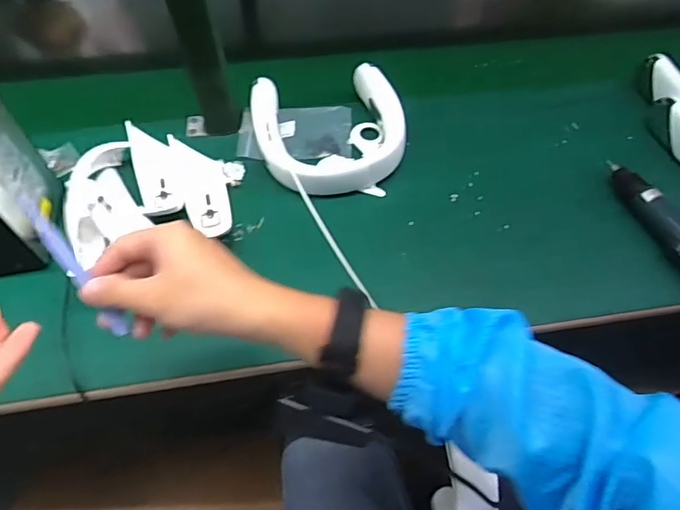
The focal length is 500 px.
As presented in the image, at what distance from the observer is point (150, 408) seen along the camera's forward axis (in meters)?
0.849

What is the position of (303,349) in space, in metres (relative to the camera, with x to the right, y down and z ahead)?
(-0.024, 0.063, 0.339)

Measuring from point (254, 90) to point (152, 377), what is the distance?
0.389 meters

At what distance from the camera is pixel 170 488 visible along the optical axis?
841 millimetres

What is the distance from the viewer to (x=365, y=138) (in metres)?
0.677

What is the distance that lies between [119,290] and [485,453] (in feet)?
0.884

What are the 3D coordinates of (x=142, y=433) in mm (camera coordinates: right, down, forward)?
(-323, 293, 848)

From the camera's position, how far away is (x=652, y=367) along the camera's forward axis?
43.02 inches

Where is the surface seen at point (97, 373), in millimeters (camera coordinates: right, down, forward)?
(-234, 115, 503)

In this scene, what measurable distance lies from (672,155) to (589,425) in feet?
1.727

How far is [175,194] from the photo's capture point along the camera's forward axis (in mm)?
639

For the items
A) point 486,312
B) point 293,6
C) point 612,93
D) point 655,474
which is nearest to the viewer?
point 655,474

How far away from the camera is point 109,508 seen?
839mm

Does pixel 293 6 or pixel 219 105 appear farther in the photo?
pixel 293 6

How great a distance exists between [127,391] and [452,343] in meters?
0.340

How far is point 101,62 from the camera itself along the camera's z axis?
2127mm

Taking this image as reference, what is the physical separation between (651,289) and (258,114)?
0.562 metres

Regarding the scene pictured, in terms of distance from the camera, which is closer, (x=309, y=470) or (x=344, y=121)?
(x=309, y=470)

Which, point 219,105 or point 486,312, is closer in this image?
point 486,312

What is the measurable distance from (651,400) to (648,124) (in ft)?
1.797

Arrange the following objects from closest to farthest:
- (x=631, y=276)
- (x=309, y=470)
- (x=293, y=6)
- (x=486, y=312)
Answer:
(x=486, y=312) → (x=309, y=470) → (x=631, y=276) → (x=293, y=6)

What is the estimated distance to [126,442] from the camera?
848mm

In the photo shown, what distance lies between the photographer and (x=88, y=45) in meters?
2.029
